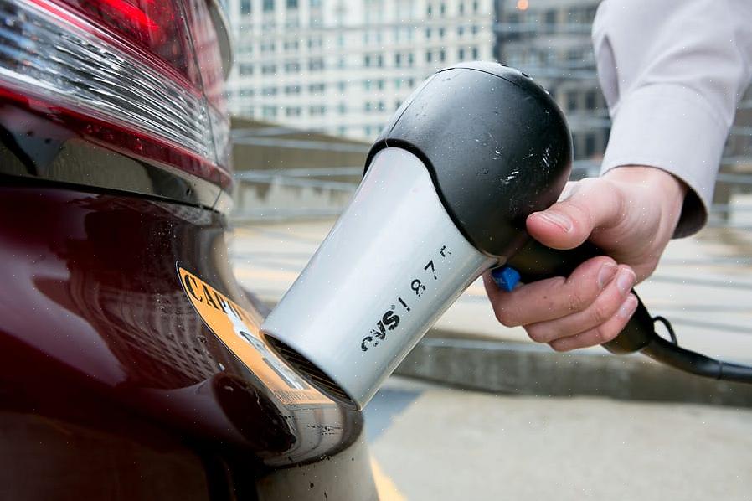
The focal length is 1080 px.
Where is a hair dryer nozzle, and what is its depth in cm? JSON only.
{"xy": [423, 223], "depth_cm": 55.1}
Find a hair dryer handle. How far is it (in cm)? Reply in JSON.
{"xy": [564, 265], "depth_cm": 65.9}
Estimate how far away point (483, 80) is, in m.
0.570
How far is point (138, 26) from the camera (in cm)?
52.8
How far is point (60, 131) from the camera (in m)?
0.477
